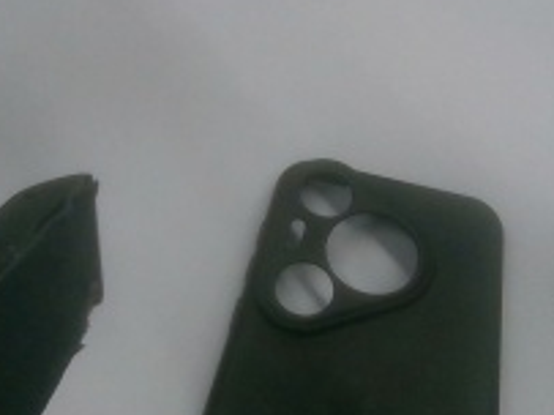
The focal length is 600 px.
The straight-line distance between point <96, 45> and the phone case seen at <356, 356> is 16.9 centimetres.
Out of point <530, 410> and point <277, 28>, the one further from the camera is point <277, 28>.
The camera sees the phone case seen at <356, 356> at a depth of 16.9 centimetres.
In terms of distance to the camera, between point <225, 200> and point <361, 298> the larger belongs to point <225, 200>.
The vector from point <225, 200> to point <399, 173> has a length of 6.5 centimetres.
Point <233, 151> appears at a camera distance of 22.1 centimetres.
